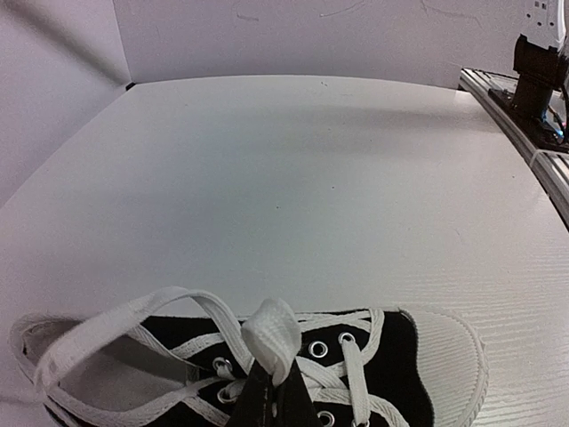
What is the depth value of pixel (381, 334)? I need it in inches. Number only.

5.3

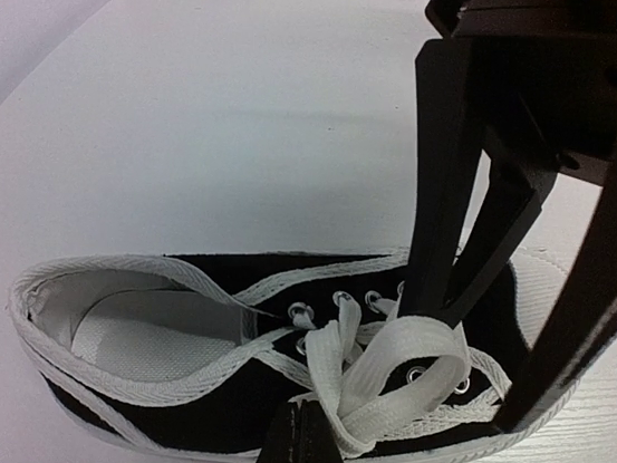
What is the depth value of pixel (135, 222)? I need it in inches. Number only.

8.8

